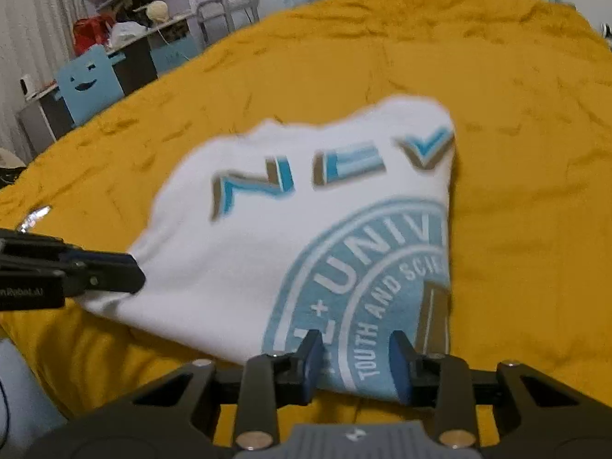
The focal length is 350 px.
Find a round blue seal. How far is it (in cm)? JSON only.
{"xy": [361, 280], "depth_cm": 17.5}
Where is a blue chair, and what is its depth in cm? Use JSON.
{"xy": [89, 83], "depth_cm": 136.1}
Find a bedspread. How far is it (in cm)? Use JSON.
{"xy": [568, 225], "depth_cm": 20.7}
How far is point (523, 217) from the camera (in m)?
0.223
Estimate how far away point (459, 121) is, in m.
0.376
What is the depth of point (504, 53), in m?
0.626
